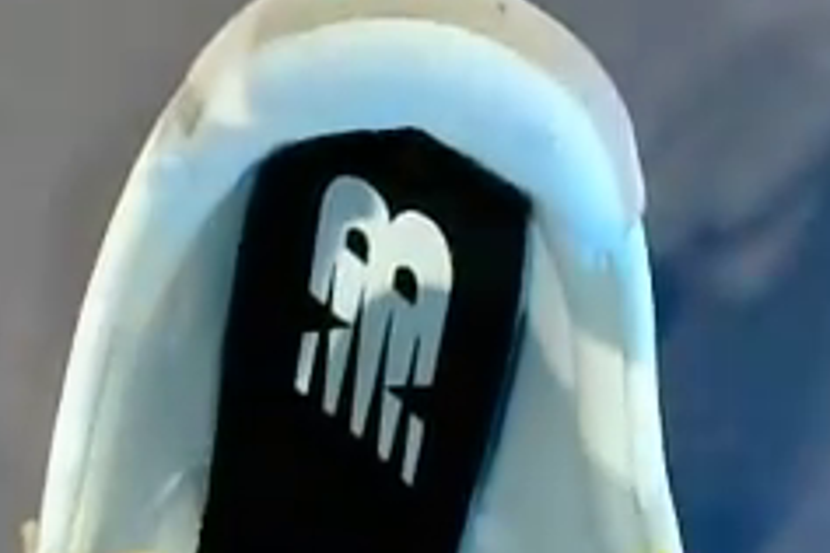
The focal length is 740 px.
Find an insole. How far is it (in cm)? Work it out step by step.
Pixel: (376, 278)
Edge pixels: (209, 496), (464, 521)
Size in pixels = √((464 − 209)² + (521 − 496)²) = 256 px
Physical size ≈ 5.4 cm
Depth = focal length × physical size ÷ size in pixels = 740 × 5.4 ÷ 256 = 15.6 cm
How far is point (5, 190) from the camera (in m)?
0.173
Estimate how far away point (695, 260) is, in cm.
19.2
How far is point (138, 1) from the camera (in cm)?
17.0
